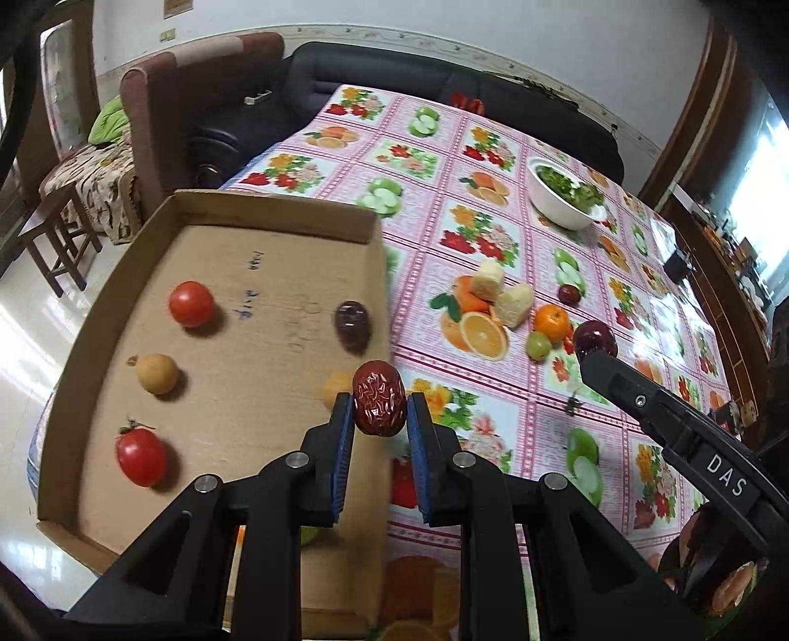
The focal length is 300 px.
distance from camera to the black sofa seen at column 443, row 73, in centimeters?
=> 105.1 centimeters.
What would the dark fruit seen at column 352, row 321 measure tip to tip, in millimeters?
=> 38 millimeters.
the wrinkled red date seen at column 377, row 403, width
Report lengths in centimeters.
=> 2.1 centimeters.
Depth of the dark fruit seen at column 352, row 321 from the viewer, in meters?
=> 0.197 meters.
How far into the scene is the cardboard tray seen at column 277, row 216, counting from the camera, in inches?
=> 10.0 inches.
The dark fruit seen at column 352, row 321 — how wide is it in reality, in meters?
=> 0.024 meters.
